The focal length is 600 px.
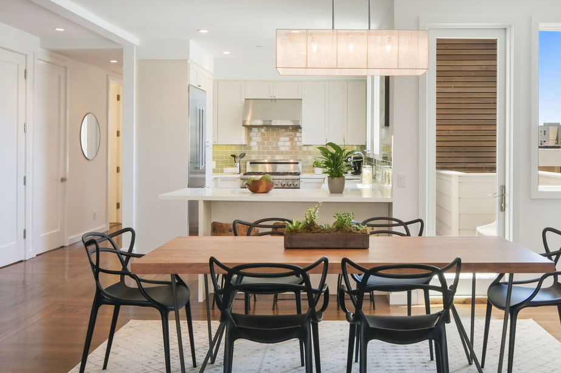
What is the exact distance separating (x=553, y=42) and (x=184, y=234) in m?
4.74

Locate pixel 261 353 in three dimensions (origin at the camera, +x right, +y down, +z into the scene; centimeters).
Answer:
(-11, 107, 399)

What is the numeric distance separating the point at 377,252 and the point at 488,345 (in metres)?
1.35

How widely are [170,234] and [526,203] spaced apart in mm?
4233

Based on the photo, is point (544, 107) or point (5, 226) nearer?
point (544, 107)

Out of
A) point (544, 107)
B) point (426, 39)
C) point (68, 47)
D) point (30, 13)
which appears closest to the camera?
point (426, 39)

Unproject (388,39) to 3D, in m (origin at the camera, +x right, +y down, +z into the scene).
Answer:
(0.66, -0.90, 3.59)

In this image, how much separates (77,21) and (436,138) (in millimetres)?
3759

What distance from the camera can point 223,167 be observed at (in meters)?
9.90

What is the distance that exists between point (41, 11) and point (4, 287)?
266 centimetres

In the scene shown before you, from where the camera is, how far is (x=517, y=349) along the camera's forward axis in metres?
3.93

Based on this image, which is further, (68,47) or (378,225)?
(68,47)

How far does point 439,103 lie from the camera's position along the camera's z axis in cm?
532

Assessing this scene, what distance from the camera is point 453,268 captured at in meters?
2.69

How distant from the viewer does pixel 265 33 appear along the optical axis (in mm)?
7103

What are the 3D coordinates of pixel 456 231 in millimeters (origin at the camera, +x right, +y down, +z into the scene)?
(1561, 394, 5240)

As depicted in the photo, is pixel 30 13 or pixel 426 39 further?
pixel 30 13

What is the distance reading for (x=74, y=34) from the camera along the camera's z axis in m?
7.17

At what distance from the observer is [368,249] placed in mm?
3329

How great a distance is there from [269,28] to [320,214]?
2475 millimetres

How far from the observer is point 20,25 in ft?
22.1

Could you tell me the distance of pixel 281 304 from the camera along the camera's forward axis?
17.4ft

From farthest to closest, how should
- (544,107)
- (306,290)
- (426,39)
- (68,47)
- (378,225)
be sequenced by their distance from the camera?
1. (68,47)
2. (544,107)
3. (378,225)
4. (426,39)
5. (306,290)
